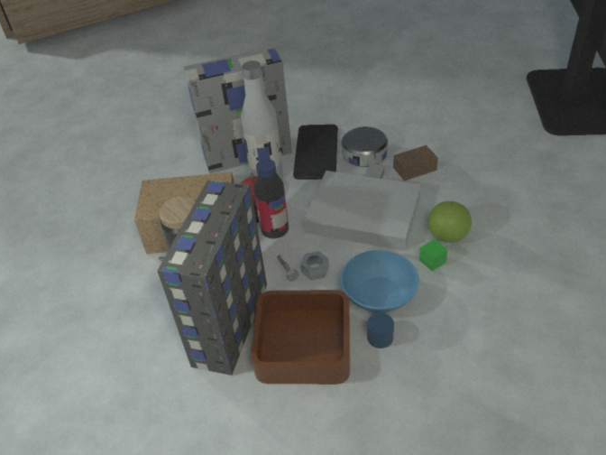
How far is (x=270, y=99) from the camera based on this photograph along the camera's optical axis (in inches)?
43.56

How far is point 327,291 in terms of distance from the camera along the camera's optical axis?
0.898 meters

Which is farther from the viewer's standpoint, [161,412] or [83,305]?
[83,305]

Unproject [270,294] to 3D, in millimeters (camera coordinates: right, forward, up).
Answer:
(-47, 901, -96)

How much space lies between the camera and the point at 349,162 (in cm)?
115.8

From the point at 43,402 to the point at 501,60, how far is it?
1.123 meters

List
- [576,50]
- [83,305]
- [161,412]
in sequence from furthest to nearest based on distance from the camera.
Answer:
[576,50] > [83,305] > [161,412]

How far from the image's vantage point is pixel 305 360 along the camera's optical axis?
862mm

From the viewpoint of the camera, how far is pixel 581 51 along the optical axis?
114.7cm

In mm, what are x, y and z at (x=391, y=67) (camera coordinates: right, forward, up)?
(196, 1394, 353)

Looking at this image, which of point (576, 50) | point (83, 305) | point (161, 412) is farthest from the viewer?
point (576, 50)

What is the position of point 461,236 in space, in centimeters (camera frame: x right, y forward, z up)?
(24.3, 97.5, -1.5)

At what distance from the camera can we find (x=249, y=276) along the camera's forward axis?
87.5 cm

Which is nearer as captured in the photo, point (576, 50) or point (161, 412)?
point (161, 412)

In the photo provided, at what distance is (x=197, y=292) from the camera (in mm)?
738

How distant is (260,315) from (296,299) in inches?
2.43

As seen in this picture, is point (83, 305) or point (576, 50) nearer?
point (83, 305)

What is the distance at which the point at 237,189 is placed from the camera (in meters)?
0.822

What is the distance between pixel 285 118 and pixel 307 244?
257 mm

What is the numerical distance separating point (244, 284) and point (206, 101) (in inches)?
14.63

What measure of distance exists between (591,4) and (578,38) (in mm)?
76

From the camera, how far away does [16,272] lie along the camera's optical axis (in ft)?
3.368

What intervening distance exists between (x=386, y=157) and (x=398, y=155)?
0.050 m
